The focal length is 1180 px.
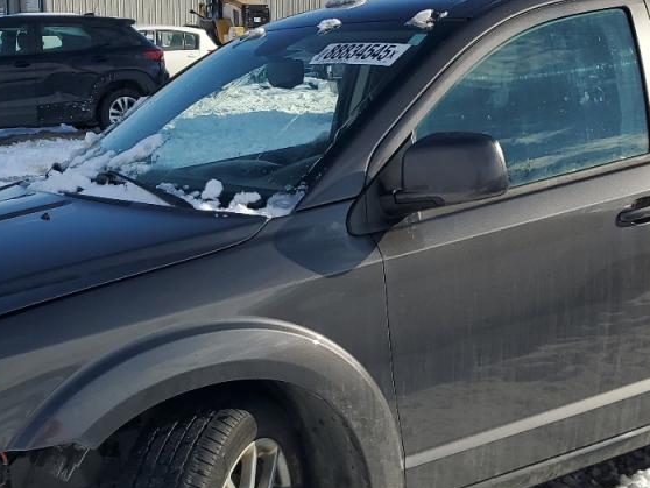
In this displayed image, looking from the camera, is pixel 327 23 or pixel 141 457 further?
pixel 327 23

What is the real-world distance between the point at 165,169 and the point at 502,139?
1.03 metres

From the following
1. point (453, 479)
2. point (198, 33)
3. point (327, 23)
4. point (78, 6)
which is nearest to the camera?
point (453, 479)

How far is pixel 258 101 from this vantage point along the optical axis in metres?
3.79

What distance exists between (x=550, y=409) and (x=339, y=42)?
1.34m

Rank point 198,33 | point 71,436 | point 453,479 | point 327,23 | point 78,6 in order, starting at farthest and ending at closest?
point 78,6
point 198,33
point 327,23
point 453,479
point 71,436

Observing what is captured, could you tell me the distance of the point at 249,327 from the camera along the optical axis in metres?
2.93

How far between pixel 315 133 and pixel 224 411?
93cm

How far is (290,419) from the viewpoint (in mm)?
3182

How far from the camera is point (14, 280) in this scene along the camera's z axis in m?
2.91

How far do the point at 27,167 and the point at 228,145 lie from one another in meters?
9.56

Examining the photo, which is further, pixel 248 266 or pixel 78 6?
pixel 78 6

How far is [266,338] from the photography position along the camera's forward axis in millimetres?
2937

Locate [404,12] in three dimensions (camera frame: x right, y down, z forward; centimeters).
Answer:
(25, -73, 379)

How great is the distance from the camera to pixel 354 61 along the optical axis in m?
3.64

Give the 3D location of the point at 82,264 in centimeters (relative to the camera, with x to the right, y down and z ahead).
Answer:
(-61, 5, 296)

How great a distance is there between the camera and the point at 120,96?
16219mm

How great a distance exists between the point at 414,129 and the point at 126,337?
103 centimetres

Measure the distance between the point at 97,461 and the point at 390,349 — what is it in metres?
0.83

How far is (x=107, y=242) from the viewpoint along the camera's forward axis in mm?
3083

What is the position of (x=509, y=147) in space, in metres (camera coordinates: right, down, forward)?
(0.54, -0.28, 3.49)

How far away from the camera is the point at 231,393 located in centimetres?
301

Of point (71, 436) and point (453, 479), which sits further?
point (453, 479)
